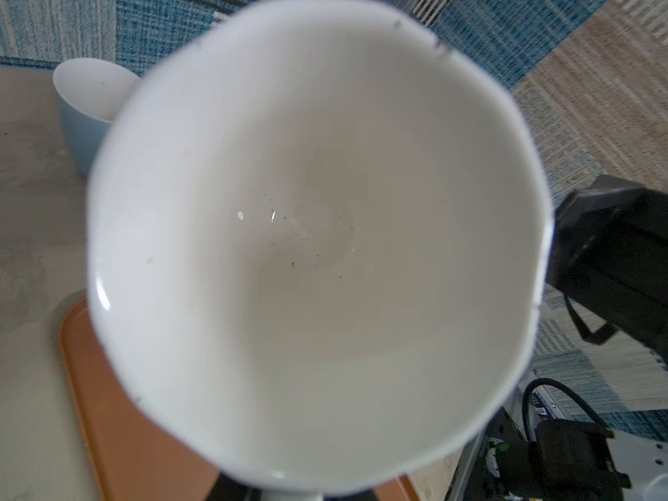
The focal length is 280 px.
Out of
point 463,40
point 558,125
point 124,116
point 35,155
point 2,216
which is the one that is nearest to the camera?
point 124,116

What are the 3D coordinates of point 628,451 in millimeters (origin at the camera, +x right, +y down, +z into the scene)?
(328, 212, 372)

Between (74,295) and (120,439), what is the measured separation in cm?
13.0

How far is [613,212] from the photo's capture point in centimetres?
18.5

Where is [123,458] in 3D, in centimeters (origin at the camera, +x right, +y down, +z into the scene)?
(-17.3, 16.0, 21.5)

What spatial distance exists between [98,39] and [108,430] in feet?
1.54

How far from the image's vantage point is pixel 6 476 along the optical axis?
17.5 centimetres

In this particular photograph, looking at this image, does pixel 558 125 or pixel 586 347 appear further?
pixel 586 347

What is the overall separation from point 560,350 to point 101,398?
82.2 cm

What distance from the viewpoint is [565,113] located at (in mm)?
559

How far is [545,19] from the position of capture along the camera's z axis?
539mm

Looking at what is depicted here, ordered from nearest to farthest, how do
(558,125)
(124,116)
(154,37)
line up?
(124,116)
(154,37)
(558,125)

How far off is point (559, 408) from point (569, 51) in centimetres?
61.9

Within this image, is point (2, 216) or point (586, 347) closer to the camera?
point (2, 216)

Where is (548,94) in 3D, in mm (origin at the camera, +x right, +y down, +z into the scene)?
(390, -270, 566)

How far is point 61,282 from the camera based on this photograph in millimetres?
238

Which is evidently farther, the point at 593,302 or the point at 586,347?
the point at 586,347

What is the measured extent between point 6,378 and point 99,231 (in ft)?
0.94

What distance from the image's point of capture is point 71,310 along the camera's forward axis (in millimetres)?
226

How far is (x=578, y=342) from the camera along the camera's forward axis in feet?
2.15

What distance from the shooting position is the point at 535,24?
54.8 cm

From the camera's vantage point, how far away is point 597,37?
51.2 cm

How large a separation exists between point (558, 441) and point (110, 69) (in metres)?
0.66
